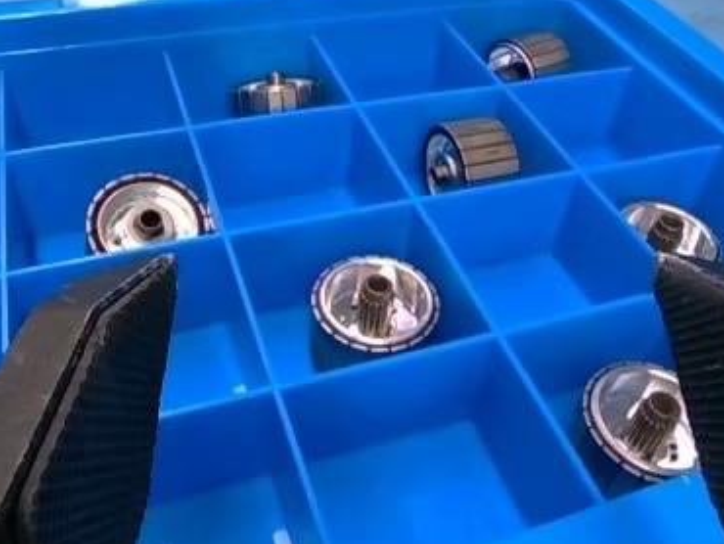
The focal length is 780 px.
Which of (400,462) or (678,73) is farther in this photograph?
(678,73)

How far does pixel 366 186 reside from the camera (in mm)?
246

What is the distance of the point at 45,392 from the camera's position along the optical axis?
6.8 cm

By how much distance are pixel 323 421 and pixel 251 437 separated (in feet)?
0.057

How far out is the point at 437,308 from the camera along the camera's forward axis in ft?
0.668

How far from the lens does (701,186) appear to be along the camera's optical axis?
25.0cm

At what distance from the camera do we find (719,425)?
0.092 metres

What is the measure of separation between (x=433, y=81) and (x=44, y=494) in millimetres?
256

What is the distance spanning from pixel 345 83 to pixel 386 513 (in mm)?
161

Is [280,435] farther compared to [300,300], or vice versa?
[300,300]

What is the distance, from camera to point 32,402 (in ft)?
0.222

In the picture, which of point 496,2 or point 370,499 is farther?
point 496,2

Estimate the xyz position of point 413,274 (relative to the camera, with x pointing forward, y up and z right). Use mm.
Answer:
(211, 0, 14)

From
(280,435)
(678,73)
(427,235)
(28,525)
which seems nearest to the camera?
(28,525)

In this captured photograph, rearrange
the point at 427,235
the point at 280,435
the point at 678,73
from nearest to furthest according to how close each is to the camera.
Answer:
the point at 280,435 → the point at 427,235 → the point at 678,73

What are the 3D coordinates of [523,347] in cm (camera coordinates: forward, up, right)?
(19.3, -1.8, 3.9)

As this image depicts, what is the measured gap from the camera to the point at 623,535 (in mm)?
133

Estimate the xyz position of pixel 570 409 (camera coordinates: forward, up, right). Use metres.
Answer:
(0.206, -0.035, 0.053)

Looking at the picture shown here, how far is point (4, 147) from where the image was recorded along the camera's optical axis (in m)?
0.220

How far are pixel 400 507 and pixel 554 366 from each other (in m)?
0.053

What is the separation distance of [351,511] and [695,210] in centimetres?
14.9

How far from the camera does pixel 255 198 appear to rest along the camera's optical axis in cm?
24.8

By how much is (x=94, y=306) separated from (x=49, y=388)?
14 millimetres
